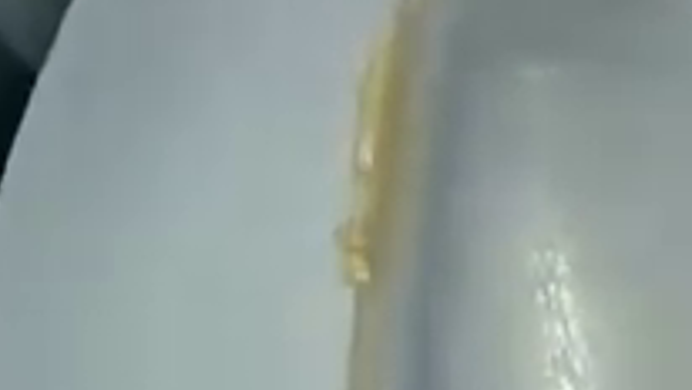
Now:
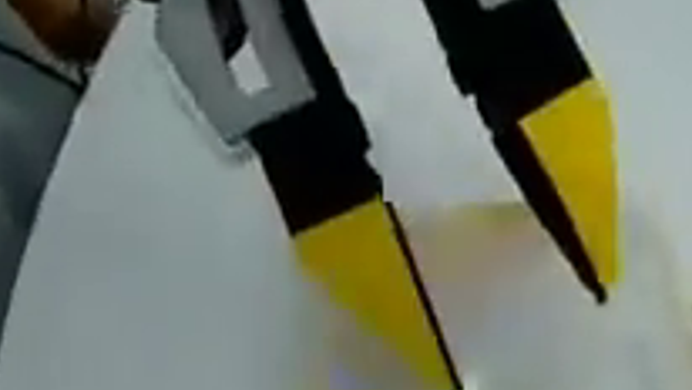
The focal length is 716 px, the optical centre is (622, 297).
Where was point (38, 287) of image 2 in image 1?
out of view
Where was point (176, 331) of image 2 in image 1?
out of view
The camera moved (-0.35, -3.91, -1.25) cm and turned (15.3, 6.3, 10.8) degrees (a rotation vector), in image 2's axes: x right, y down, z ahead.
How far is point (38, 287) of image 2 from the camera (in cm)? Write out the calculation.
In image 1: out of view, so can't triangulate
Depth ≈ 26.7 cm
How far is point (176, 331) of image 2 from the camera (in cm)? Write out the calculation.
In image 1: out of view, so can't triangulate
Depth ≈ 26.1 cm
